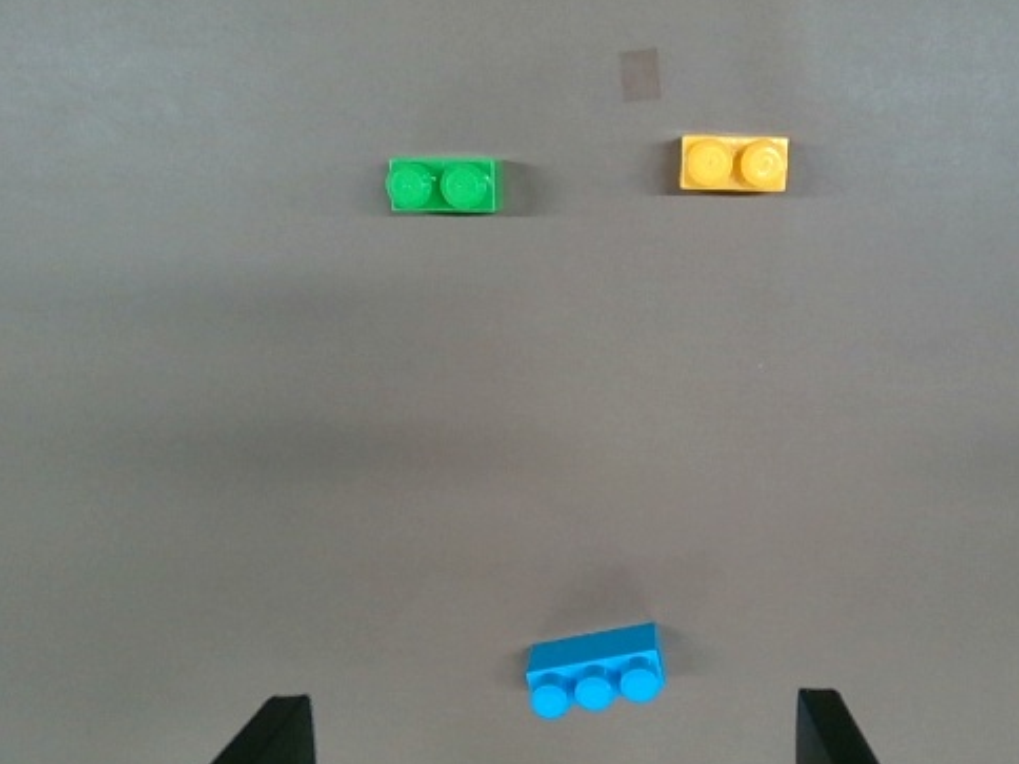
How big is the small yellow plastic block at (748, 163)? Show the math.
Actual size ≈ 6.0 cm
Edges: (683, 161), (786, 165)
Size in pixels = √((786 - 683)² + (165 - 161)²) = 103 px
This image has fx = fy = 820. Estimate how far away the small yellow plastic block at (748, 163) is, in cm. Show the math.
Depth = focal length × actual size / size in pixels = 820 × 6.0 / 103 = 47.8 cm
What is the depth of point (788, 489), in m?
0.577
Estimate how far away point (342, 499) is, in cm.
58.3
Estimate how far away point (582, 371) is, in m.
0.555
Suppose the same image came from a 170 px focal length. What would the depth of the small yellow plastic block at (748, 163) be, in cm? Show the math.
Depth = focal length × actual size / size in pixels = 170 × 6.0 / 103 = 9.9 cm
